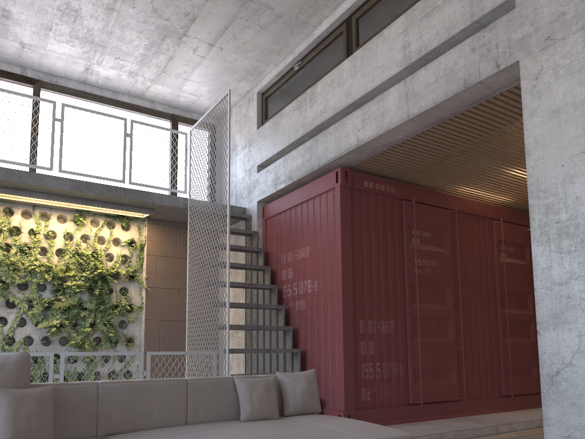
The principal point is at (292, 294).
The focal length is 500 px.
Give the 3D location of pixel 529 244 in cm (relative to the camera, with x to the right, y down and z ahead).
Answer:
(378, -81, 800)

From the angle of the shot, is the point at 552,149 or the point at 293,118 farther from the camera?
the point at 293,118

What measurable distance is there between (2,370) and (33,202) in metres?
4.66

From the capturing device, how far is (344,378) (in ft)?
18.8

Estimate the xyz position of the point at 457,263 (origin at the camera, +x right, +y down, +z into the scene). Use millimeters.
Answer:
(2323, -440, 7060)

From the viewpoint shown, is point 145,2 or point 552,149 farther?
point 145,2

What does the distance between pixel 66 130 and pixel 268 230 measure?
3.39 metres

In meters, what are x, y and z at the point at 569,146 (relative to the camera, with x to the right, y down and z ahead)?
(1.97, -1.06, 3.57)

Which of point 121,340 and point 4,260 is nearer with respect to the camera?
point 4,260

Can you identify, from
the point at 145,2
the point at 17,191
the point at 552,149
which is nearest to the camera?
the point at 552,149

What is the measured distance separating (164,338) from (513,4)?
610cm

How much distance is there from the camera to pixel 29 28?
6.41 meters

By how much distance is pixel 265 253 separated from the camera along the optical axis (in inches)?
294

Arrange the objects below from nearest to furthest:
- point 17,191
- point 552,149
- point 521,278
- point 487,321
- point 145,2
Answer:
point 552,149 → point 145,2 → point 17,191 → point 487,321 → point 521,278

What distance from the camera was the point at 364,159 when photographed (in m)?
5.96

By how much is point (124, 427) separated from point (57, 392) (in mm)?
497

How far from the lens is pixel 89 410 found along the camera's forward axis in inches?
129

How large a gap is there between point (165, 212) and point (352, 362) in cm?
369

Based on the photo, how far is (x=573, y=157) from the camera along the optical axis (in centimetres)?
354

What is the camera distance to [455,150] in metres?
5.72

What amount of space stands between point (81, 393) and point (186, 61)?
556 cm

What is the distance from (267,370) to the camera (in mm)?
7041

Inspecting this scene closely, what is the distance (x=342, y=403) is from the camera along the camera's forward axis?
573cm
